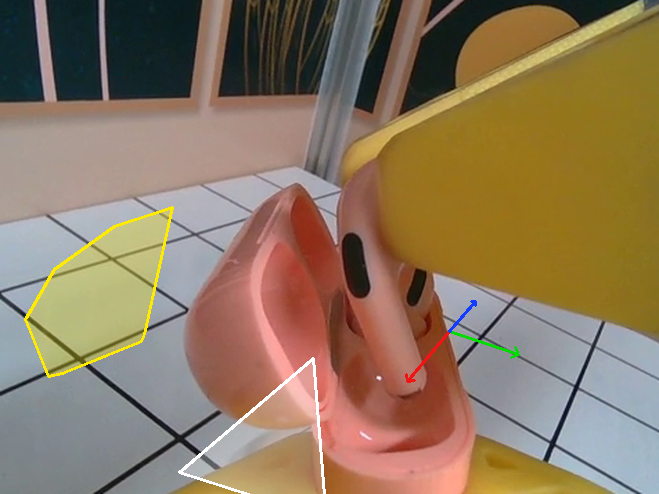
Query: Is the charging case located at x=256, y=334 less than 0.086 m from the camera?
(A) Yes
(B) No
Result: (A) Yes
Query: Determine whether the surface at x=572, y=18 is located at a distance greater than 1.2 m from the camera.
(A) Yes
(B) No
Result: (B) No
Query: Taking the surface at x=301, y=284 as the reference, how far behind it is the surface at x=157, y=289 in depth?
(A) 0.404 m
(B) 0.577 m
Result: (A) 0.404 m
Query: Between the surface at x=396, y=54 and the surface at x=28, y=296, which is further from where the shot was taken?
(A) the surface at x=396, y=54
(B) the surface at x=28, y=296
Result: (A) the surface at x=396, y=54
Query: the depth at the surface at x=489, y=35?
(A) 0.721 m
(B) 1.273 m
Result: (A) 0.721 m
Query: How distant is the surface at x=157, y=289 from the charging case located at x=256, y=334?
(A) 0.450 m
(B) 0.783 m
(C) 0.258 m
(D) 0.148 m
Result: (A) 0.450 m
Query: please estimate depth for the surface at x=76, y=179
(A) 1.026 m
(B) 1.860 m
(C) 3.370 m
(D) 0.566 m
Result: (D) 0.566 m
